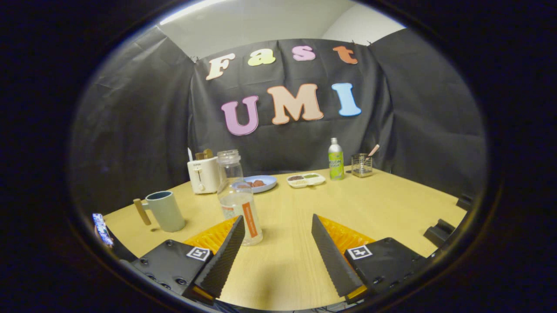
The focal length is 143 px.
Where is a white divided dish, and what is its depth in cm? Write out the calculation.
Position in the image: (305, 180)
Edge pixels: (287, 183), (324, 177)
Apparent size = sqrt((324 - 287)**2 + (183 - 177)**2) = 37 px
Actual size ~ 15.9 cm
Distance = focal length * actual size / apparent size = 143 * 15.9 / 37 = 61.5 cm
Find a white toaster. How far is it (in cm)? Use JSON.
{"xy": [203, 175], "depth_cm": 53.7}
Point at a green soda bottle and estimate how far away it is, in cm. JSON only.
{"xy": [335, 159], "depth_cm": 54.1}
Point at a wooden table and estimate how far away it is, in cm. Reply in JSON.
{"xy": [383, 204], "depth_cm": 29.3}
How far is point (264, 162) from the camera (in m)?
0.963
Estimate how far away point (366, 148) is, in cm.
80.1
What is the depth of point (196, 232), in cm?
24.8
